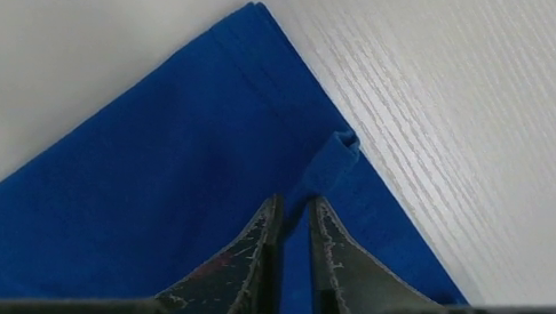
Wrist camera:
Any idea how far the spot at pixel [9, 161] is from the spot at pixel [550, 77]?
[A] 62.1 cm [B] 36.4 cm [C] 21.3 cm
C
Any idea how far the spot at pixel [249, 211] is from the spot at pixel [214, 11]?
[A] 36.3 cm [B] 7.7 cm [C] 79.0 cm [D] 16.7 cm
B
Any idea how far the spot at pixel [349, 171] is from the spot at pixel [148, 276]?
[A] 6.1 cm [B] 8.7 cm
B
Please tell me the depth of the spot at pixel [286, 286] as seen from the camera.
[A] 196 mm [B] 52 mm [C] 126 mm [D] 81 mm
A
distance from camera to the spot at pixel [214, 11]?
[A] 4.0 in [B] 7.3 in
B
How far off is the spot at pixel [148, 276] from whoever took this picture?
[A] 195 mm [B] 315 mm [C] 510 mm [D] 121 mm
A
